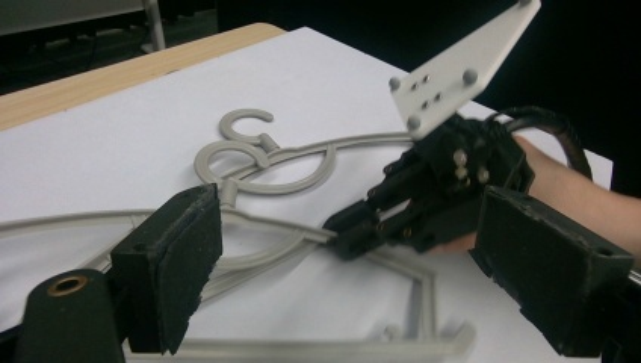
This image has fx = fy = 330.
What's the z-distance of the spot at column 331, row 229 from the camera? From where the picture was taken, the spot at column 331, row 229 is about 25.8 cm away.
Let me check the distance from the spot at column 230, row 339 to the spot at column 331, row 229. The real-world distance between the spot at column 230, row 339 and the spot at column 331, row 229 is approximately 10.4 cm.
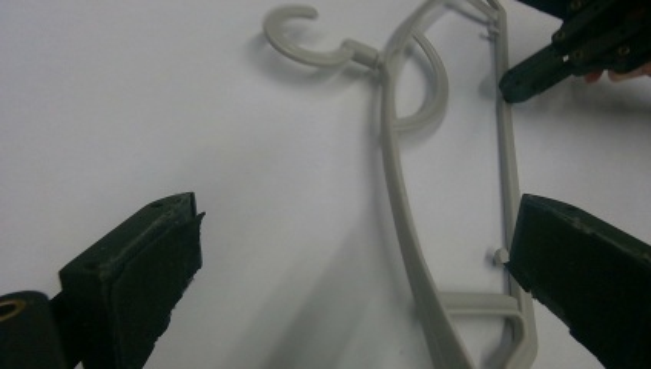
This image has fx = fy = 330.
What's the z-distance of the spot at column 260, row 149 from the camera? From where the picture was taken, the spot at column 260, row 149 is about 19.1 cm away.
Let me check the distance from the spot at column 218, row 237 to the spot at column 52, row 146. The real-world distance between the spot at column 218, row 237 and the spot at column 52, row 146 is approximately 9.9 cm.
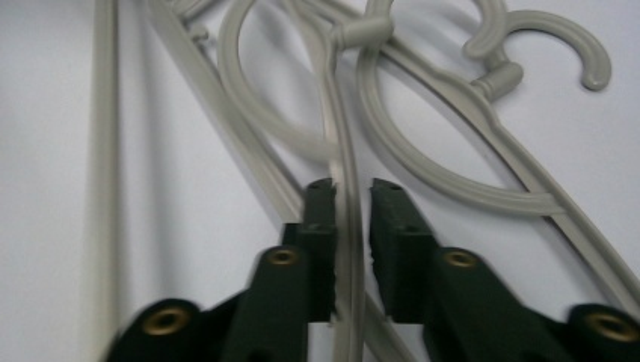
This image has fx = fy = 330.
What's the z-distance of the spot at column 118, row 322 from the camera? From where the picture was taken, the spot at column 118, row 322 is about 10.5 cm away.
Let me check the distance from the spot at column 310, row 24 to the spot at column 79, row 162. The real-world distance between the spot at column 310, row 24 and the spot at column 79, row 162 is approximately 13.5 cm.
